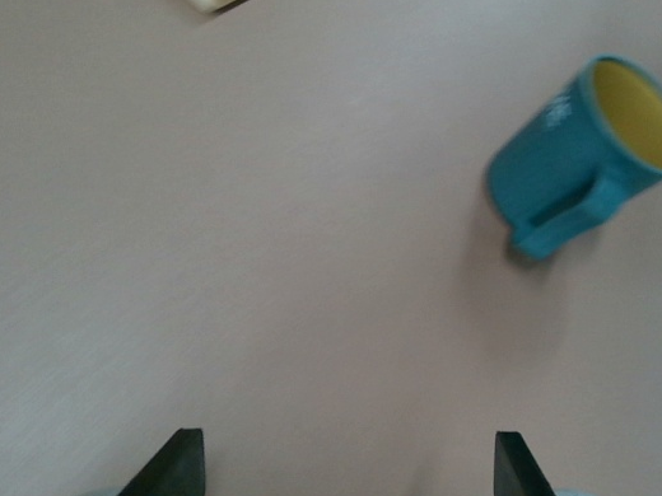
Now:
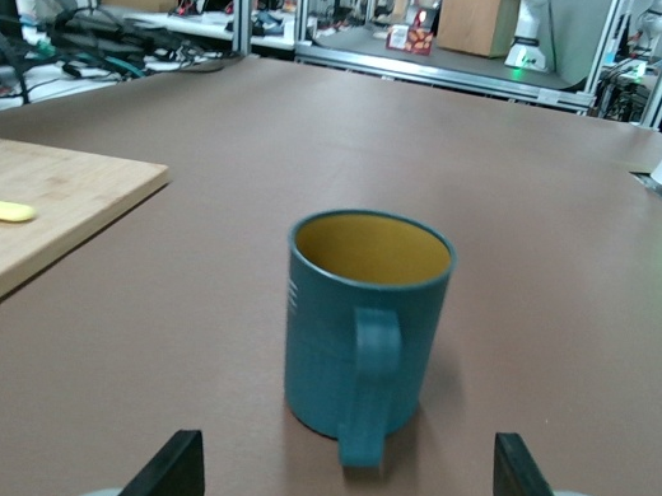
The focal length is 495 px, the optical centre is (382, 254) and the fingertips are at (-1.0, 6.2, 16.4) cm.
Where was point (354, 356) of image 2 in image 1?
[581, 193]
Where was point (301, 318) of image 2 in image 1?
[553, 136]
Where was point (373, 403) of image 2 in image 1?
[572, 227]
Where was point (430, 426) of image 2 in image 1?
[570, 248]
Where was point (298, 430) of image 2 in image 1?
[488, 203]
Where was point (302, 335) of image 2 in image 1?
[545, 147]
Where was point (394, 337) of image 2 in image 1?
[619, 198]
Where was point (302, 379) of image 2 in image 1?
[518, 175]
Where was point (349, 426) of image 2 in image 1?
[543, 229]
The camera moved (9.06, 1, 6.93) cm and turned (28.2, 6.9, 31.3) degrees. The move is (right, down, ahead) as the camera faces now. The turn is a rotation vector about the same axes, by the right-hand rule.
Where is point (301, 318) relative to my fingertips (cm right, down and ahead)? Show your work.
Match in image 1: (553, 136)
Lens distortion: small
With the camera's turn undone = (553, 136) rotated by (-28.2, -6.9, -31.3) degrees = (470, 320)
Shift in x = 470 − 301 = 169 px
Pixels from centre = 470 − 382 = 88 px
Depth = (focal length × move right − pixels from centre × move ahead) ÷ shift = (495 × 9.06 − 88 × 6.93) ÷ 169 = (4484.7 − 609.84) ÷ 169 = 3874.86 ÷ 169 = 22.9 cm
Right of the camera = (x − centre x) × depth ÷ focal length = (301 − 382) × 22.9 ÷ 495 = -3.7 cm
Down from the camera = (y − centre y) × depth ÷ focal length = (318 − 254) × 22.9 ÷ 495 = 3.0 cm
From the fingertips = (right, down, depth) − fingertips = (-3.7, 3.0, 22.9) − (-1.0, 6.2, 16.4) = (-2.7, -3.2, 6.5) cm
If I closed now, would that point be between the fingertips? no
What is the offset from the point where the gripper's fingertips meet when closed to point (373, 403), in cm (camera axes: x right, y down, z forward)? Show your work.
Match in image 1: (572, 227)
Lens distortion: small
With the camera's turn undone = (572, 227) rotated by (-28.2, -6.9, -31.3) degrees = (540, 383)
Shift in x = 540 − 373 = 167 px
Pixels from centre = 540 − 382 = 158 px
Depth = (focal length × move right − pixels from centre × move ahead) ÷ shift = (495 × 9.06 − 158 × 6.93) ÷ 167 = (4484.7 − 1094.94) ÷ 167 = 3389.76 ÷ 167 = 20.3 cm
Right of the camera = (x − centre x) × depth ÷ focal length = (373 − 382) × 20.3 ÷ 495 = -0.4 cm
Down from the camera = (y − centre y) × depth ÷ focal length = (403 − 254) × 20.3 ÷ 495 = 6.1 cm
From the fingertips = (right, down, depth) − fingertips = (-0.4, 6.1, 20.3) − (-1.0, 6.2, 16.4) = (0.6, -0.1, 3.9) cm
If I closed now, would that point be between the fingertips? no
